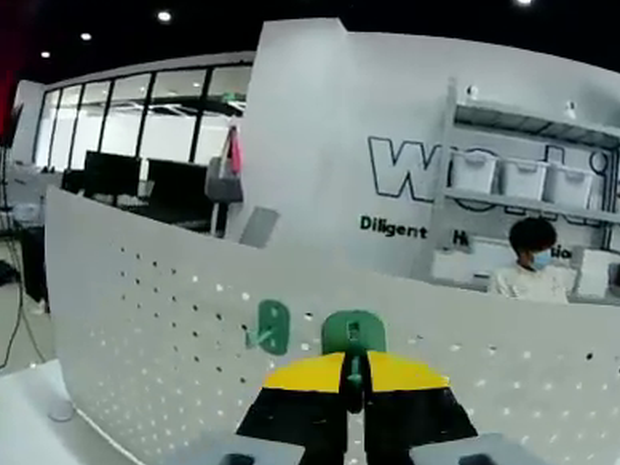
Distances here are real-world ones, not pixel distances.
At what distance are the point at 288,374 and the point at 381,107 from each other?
268.4cm

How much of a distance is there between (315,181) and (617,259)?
2450mm

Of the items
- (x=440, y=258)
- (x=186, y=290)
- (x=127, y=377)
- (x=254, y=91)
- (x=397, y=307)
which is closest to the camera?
(x=397, y=307)

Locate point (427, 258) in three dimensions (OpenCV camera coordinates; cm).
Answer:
(73.6, 17.2, 204.5)

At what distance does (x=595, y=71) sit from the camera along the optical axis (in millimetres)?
1837

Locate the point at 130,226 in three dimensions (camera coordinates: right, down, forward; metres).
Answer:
(-0.176, -0.002, 0.297)

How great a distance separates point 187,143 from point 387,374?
163.71 inches

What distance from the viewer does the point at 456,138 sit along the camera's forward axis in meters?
2.337

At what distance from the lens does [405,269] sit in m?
2.545

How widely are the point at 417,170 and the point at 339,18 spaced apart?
57.72 inches

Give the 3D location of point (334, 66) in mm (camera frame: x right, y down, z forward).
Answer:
(172, -1325, 2469)

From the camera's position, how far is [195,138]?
3760 millimetres

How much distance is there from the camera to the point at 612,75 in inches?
69.82

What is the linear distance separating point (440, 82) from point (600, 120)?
144.3cm

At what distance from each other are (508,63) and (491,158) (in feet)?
3.547

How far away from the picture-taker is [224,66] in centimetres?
353.9

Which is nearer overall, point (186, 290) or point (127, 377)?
point (186, 290)

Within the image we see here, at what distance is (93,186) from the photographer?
2.372m

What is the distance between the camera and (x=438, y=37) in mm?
2292

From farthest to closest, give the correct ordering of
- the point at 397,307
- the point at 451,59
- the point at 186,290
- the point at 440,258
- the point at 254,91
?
the point at 254,91 → the point at 451,59 → the point at 440,258 → the point at 186,290 → the point at 397,307

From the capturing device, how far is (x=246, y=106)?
2.686 meters

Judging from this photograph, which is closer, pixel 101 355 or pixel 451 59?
pixel 101 355

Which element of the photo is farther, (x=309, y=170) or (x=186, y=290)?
(x=309, y=170)
